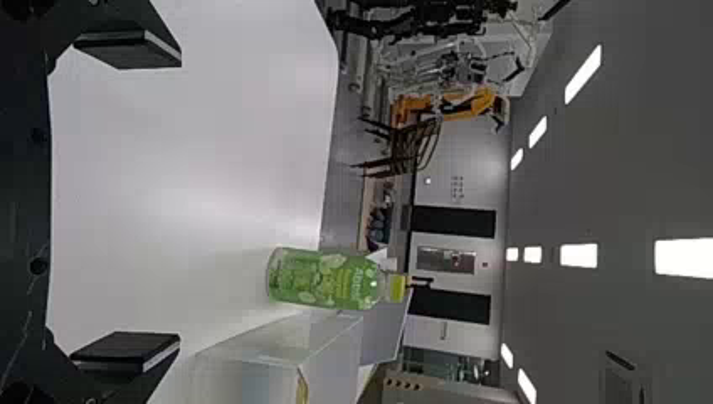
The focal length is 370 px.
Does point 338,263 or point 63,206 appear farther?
point 338,263

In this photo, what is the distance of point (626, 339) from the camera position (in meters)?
3.338

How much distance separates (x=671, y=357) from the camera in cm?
273.3

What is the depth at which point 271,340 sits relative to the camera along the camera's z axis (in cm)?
34.8

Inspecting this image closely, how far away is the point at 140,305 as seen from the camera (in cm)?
23.5

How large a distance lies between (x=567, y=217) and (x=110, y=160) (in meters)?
5.762

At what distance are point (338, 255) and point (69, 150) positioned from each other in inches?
10.98

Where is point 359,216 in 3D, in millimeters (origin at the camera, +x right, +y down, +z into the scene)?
(26, 195, 4557)

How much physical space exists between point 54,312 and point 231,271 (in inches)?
6.30

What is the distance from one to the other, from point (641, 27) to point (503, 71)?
4.685ft

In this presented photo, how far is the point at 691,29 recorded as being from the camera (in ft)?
9.589

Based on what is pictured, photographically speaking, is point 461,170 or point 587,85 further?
point 461,170

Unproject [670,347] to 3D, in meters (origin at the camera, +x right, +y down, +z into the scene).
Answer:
(2.394, 1.125, 2.758)

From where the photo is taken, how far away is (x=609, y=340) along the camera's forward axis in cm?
362.2

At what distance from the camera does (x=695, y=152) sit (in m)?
2.720

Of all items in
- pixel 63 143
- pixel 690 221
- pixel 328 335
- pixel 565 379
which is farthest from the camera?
pixel 565 379

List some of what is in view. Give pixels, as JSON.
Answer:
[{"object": "gold can", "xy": [301, 389]}]

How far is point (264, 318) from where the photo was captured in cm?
41.2
